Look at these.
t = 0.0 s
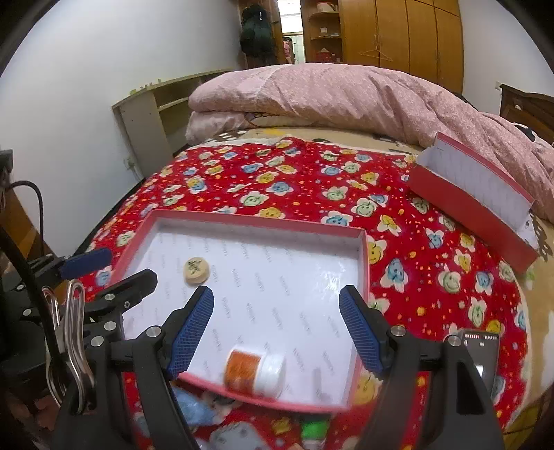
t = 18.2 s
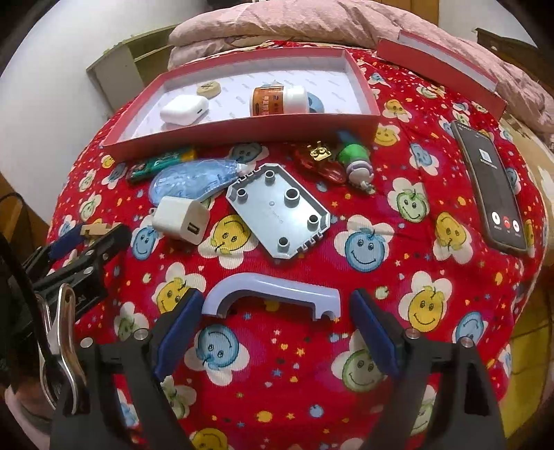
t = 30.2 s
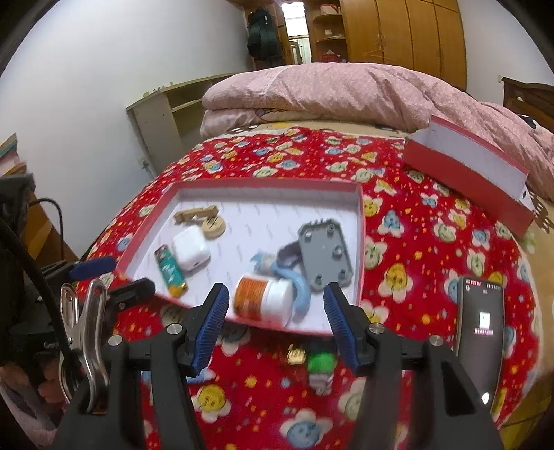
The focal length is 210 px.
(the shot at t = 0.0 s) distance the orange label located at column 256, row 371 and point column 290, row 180 0.295 metres
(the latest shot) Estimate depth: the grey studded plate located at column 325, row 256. 0.203 metres
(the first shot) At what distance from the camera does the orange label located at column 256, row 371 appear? 0.130 metres
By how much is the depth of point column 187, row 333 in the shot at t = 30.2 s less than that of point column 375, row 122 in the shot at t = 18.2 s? 0.063 metres
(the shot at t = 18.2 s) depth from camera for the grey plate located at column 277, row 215 0.137 metres
